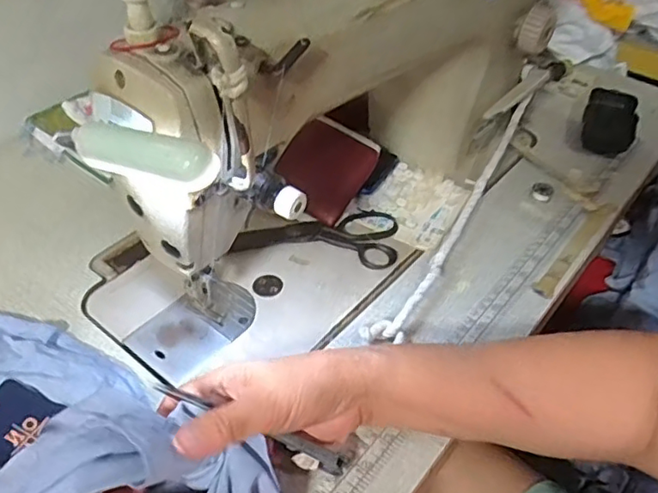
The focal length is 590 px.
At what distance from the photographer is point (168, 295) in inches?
18.76

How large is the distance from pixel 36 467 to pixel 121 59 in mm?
215

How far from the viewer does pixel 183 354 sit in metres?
0.44

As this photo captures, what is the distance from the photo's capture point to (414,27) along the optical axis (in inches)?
17.18

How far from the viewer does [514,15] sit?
0.59 m

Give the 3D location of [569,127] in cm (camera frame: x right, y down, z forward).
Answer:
(28.4, -14.0, 68.9)

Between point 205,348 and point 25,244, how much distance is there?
210mm

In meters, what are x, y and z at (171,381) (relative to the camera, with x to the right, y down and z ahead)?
(-0.112, 0.096, 0.417)

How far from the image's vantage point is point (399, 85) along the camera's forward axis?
549 millimetres

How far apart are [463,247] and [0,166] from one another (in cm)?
47.2

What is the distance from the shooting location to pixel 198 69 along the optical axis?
1.005ft

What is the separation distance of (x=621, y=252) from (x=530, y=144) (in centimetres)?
17.0

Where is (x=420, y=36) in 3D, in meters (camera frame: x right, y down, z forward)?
(0.070, -0.160, 0.447)

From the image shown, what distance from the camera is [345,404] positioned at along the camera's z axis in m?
0.34

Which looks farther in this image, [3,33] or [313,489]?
[3,33]

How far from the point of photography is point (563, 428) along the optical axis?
0.35 m

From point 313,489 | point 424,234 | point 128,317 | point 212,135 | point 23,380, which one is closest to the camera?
point 212,135

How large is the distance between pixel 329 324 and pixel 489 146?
313mm

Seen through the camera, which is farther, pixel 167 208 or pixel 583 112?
pixel 583 112

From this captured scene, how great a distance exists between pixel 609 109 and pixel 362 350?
52.9 cm

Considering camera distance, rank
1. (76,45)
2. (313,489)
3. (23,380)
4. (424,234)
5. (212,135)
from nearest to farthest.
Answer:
(212,135) → (313,489) → (23,380) → (424,234) → (76,45)

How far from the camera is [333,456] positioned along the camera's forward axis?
348 millimetres

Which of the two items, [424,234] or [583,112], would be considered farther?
[583,112]
